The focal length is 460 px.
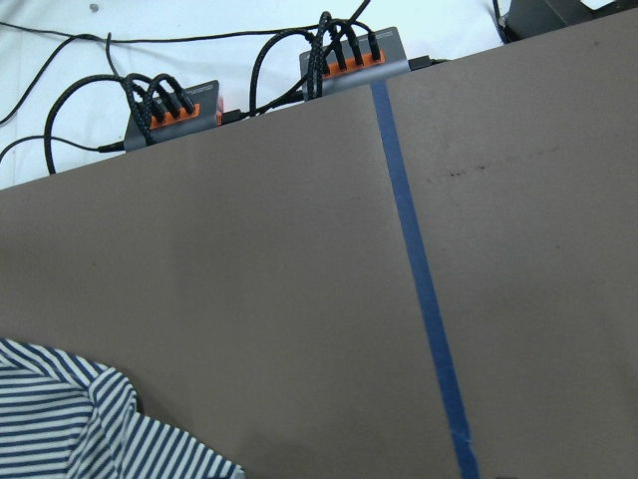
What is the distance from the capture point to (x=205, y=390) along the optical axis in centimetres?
27.8

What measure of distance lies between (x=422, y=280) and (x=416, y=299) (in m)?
0.012

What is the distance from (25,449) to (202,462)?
12.2 centimetres

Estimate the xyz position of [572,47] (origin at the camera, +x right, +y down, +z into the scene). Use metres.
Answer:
(0.158, -0.119, 0.288)

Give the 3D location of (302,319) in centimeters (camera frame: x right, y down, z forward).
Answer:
(-1.1, 4.9, 27.7)

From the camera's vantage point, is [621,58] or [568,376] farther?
[621,58]

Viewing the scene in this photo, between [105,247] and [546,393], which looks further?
[105,247]

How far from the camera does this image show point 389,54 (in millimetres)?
397

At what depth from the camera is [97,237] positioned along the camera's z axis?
32.4cm

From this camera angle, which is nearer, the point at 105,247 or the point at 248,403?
the point at 248,403

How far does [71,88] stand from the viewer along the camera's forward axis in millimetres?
367

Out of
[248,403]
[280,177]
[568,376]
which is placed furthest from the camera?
[280,177]

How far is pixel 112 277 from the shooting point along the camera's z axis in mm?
313

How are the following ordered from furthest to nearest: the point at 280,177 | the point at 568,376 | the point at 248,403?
the point at 280,177 → the point at 248,403 → the point at 568,376

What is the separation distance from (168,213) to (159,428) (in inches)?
5.42

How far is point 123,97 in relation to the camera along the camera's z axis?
0.491 m

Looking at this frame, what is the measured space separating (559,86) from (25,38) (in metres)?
0.587

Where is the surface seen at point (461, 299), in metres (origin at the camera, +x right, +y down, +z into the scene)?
(0.079, 0.035, 0.260)

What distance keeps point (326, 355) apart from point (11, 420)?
212mm

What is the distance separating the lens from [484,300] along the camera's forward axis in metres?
0.257

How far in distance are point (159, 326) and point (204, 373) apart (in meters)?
0.045

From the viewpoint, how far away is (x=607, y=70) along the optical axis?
0.279m

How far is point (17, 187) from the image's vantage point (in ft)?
1.148
